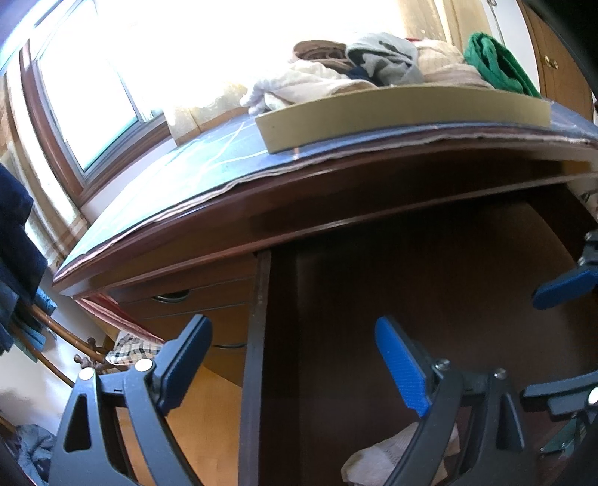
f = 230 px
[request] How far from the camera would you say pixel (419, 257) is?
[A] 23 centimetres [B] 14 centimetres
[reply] A
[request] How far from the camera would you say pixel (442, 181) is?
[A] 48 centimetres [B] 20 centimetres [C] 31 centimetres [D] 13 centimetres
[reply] D
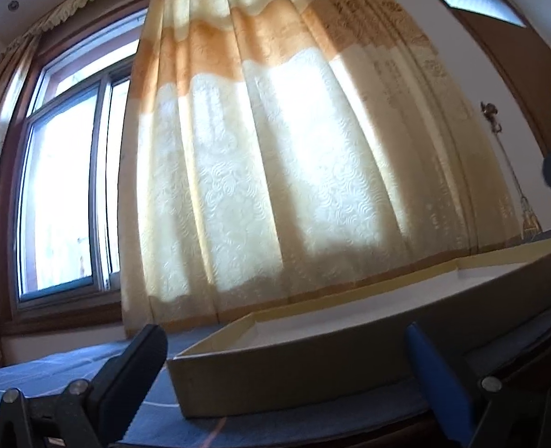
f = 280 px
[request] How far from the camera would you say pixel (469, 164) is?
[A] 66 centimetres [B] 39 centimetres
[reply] A
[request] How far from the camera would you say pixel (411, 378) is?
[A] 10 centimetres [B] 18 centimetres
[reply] A
